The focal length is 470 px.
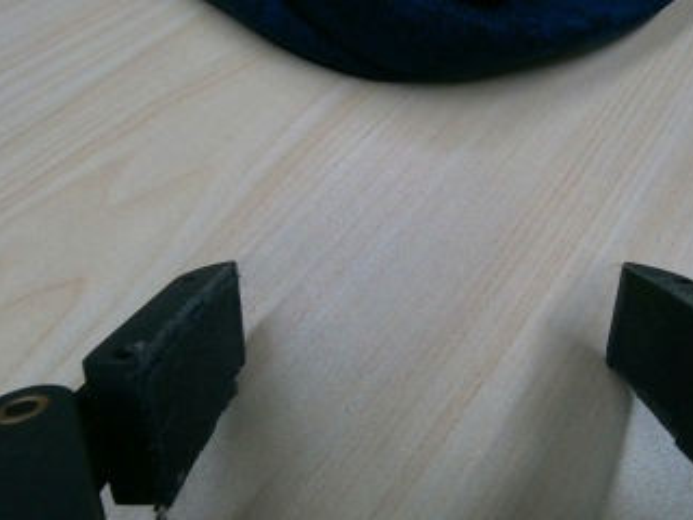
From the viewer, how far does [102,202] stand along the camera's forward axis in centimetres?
12.8

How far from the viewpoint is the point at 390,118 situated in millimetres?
137

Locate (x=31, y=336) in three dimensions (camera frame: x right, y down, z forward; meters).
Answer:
(-0.071, 0.017, 0.112)

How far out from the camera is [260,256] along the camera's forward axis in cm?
11.8

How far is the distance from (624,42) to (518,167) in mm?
70

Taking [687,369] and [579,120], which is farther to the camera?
[579,120]

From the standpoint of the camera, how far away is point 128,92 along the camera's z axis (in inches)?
5.81

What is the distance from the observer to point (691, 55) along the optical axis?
0.145 metres

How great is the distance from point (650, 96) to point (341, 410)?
0.431 feet

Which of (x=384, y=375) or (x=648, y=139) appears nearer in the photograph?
(x=384, y=375)

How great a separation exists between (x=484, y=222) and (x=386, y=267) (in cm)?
2.9

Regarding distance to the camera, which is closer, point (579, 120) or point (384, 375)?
point (384, 375)

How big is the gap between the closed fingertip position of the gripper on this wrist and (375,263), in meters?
0.014

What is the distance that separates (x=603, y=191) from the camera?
12.1 cm

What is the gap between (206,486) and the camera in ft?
0.309

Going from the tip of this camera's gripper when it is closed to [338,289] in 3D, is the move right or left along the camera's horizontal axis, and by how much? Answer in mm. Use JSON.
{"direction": "left", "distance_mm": 21}

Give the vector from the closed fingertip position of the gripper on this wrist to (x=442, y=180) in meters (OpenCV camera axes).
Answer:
(0.007, -0.028, 0.014)

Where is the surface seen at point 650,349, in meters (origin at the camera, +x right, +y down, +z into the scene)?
(0.052, 0.016, 0.076)

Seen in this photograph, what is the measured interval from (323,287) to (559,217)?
6.4cm

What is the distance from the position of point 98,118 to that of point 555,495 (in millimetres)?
154

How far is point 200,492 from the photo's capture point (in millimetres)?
94

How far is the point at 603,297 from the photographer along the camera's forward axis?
10.7cm

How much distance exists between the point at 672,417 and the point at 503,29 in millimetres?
115

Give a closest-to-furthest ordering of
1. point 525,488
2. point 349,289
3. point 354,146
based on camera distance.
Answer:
1. point 525,488
2. point 349,289
3. point 354,146

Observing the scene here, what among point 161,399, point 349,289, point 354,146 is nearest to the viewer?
point 161,399

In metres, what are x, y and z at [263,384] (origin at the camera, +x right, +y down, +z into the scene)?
(-0.018, 0.027, 0.103)

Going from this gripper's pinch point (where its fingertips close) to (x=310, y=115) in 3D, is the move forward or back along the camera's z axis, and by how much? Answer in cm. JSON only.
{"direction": "forward", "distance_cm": 2.8}
